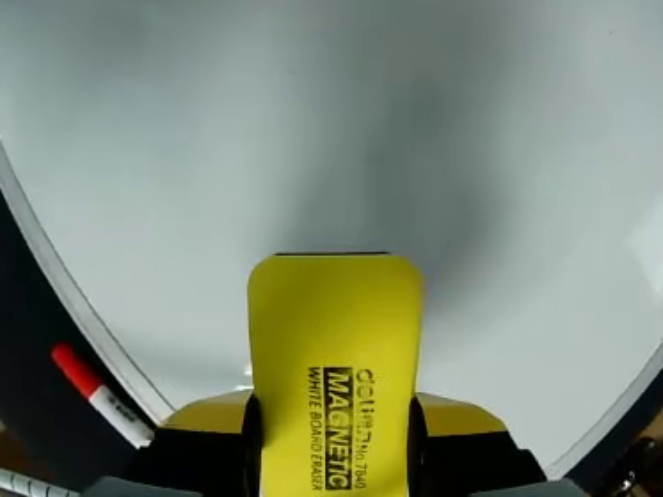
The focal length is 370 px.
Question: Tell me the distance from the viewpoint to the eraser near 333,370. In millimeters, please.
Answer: Depth: 98 millimeters.

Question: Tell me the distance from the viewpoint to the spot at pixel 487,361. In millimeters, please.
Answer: Depth: 172 millimeters.

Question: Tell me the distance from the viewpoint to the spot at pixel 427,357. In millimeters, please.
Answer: Depth: 172 millimeters.

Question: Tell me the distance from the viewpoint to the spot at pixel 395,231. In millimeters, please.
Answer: Depth: 170 millimeters.

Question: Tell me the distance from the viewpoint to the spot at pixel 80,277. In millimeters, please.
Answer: Depth: 176 millimeters.

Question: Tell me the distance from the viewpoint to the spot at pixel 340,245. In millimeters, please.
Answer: Depth: 171 millimeters.

